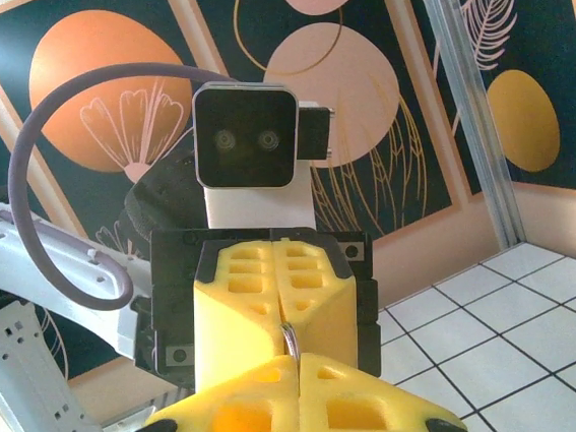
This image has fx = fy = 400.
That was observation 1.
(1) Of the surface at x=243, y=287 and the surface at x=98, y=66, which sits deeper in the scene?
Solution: The surface at x=98, y=66 lies farther out.
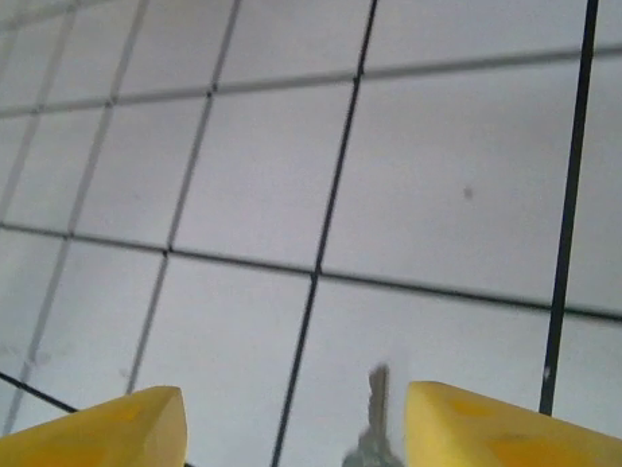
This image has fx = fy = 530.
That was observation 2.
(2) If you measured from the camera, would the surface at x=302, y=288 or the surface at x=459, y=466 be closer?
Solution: That's the surface at x=459, y=466.
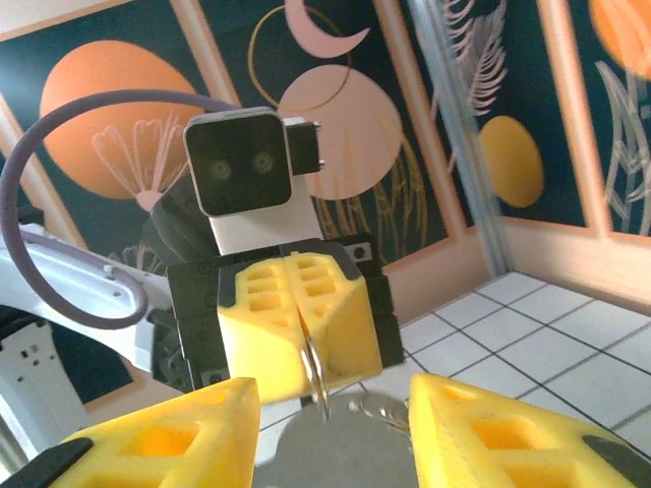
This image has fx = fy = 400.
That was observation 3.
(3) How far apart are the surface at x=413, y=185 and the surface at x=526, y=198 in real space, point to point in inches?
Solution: Somewhere around 8.5 in.
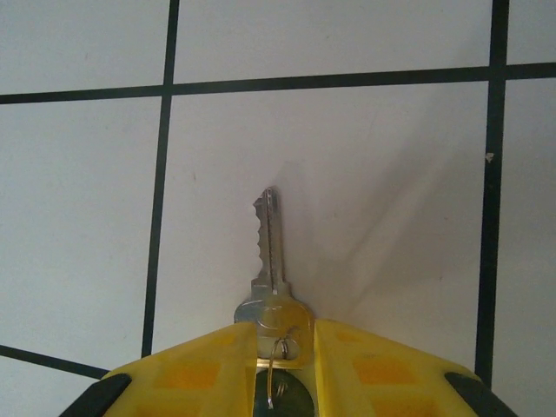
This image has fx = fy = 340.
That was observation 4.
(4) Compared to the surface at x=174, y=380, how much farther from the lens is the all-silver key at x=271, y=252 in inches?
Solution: 1.3 in, approximately.
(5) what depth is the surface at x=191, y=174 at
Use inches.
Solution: Roughly 4.5 in.
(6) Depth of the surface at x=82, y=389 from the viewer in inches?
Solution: Estimated at 4.8 in.
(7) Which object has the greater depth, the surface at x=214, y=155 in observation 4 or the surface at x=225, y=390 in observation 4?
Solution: The surface at x=214, y=155 in observation 4 is deeper.
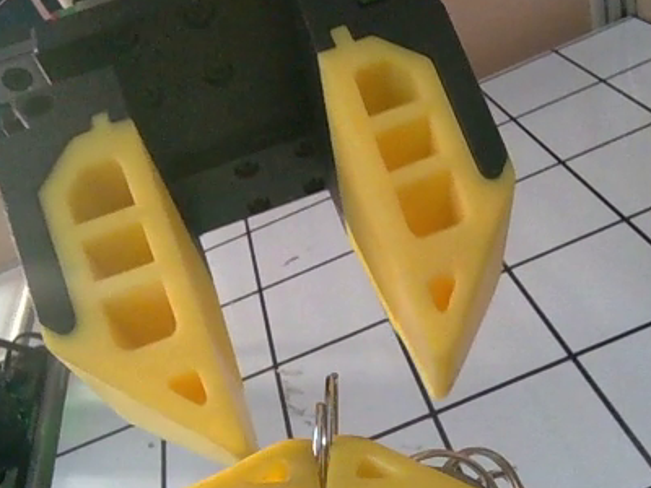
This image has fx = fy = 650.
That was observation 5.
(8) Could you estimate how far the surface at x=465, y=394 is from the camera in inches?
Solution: Maybe 17.3 in.
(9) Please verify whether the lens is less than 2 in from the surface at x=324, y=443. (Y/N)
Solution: N
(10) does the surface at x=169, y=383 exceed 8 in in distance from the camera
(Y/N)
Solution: N
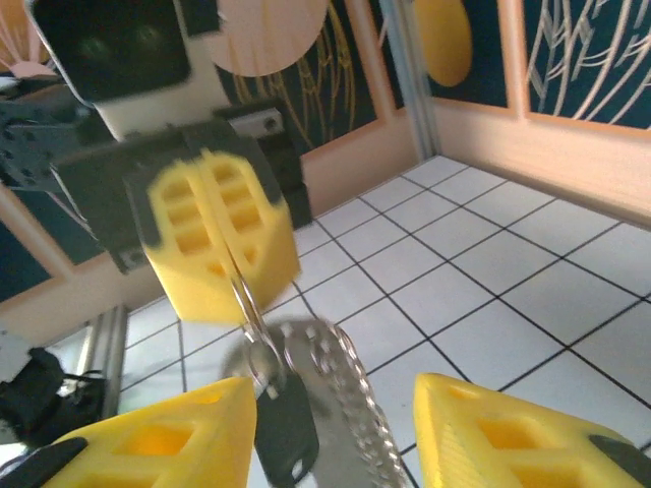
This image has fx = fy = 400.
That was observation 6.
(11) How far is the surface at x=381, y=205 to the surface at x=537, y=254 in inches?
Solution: 12.2 in
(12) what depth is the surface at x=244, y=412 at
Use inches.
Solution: It's about 3.3 in away.
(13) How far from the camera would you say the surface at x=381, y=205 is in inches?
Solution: That's 29.9 in.
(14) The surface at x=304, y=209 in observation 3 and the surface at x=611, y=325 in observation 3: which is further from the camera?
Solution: My answer is the surface at x=611, y=325 in observation 3.
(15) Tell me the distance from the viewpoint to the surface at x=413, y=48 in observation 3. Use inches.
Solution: 30.8 in or so.
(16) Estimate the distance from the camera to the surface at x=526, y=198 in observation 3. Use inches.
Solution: Roughly 29.6 in from the viewpoint.
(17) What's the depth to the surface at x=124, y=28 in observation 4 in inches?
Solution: That's 4.9 in.
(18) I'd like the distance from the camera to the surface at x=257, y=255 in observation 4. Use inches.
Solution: 4.2 in, roughly.
